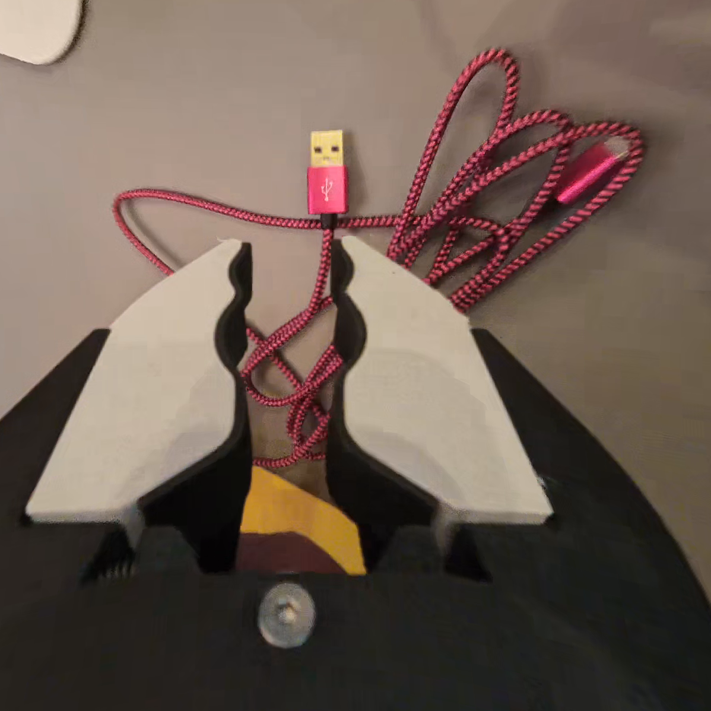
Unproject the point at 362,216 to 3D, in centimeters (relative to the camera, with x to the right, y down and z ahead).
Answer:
(0.1, -5.3, 17.2)

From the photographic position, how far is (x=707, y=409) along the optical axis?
0.551ft

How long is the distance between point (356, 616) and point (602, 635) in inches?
1.05

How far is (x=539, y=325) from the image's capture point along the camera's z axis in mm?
171

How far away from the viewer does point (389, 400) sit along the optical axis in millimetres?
81

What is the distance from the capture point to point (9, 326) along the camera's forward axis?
0.268 metres

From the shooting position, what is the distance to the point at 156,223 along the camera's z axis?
0.202 meters

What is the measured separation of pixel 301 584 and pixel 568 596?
0.099ft

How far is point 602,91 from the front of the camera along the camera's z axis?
0.136 metres

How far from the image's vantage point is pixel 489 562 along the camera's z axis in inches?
2.53

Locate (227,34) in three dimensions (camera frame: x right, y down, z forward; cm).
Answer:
(-4.8, -12.0, 15.7)

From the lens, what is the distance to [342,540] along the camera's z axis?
21.1 centimetres

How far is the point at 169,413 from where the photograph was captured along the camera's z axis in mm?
75

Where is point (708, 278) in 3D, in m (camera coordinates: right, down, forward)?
(0.099, -0.025, 0.151)
